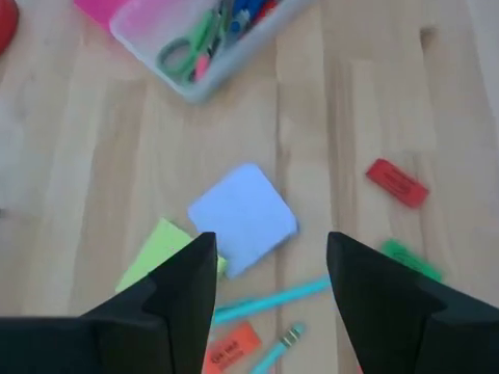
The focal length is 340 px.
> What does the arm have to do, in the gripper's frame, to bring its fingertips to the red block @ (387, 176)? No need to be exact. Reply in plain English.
It's 11 centimetres to the right, 3 centimetres down and 17 centimetres forward in the gripper's frame.
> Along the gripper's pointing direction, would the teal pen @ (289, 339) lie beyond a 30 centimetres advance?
No.
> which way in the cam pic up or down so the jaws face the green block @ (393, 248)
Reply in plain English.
That's a move down.
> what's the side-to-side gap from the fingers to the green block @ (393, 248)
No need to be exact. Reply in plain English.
Approximately 11 centimetres to the right.
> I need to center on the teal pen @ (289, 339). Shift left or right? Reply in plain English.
The teal pen @ (289, 339)? right.
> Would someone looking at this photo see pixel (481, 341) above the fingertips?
No.
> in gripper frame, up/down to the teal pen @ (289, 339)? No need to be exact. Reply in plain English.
Jog 14 centimetres down.
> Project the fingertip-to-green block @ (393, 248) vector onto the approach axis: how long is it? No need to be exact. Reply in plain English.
14 centimetres along the approach axis.
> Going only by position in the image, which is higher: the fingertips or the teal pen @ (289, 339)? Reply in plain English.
In the image, the fingertips appear higher than the teal pen @ (289, 339).
